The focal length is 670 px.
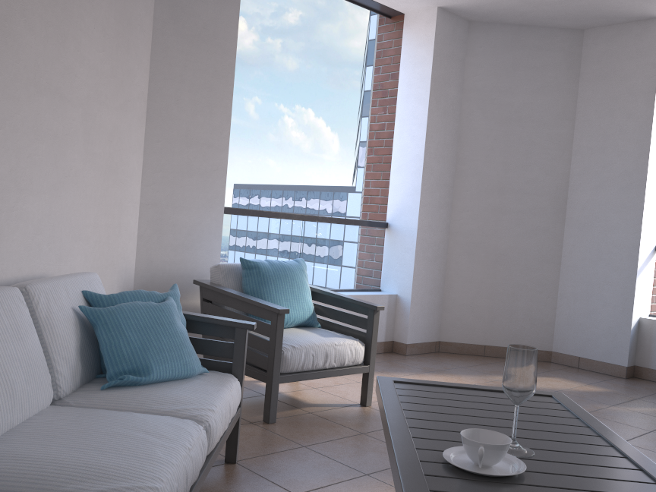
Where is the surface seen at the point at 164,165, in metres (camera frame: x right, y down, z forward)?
(-0.96, -0.48, 3.95)

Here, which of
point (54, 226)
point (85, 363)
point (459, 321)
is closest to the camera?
point (85, 363)

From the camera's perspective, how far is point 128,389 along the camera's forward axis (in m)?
2.30

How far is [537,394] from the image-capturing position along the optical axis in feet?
8.27

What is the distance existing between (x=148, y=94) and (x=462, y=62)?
10.1 feet

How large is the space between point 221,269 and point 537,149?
330 centimetres

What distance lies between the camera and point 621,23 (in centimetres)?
561

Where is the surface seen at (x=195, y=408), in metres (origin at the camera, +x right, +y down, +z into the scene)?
(-0.44, 0.54, 2.21)

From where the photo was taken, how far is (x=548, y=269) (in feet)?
19.4

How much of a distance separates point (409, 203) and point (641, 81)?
2092 mm

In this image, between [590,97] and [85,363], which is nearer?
[85,363]

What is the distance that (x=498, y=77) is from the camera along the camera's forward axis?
5885 millimetres

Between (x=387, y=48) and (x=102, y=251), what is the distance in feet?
11.7

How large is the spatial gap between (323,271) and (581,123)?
2584 millimetres

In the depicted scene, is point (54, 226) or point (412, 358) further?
point (412, 358)

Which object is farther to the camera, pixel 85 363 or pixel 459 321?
pixel 459 321

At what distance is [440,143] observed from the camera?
18.8 feet

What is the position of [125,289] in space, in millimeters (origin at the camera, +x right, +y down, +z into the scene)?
(-1129, 244, 3736)

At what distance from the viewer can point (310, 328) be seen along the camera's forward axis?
4.00 metres

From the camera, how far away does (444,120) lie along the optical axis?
575cm

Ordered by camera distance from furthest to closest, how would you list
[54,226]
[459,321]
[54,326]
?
[459,321] → [54,226] → [54,326]

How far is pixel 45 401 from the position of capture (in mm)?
2033

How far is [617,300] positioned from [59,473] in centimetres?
500
